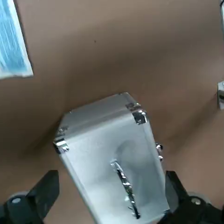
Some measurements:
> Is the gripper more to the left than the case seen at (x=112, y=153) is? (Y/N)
N
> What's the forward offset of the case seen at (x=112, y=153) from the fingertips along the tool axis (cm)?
14.1
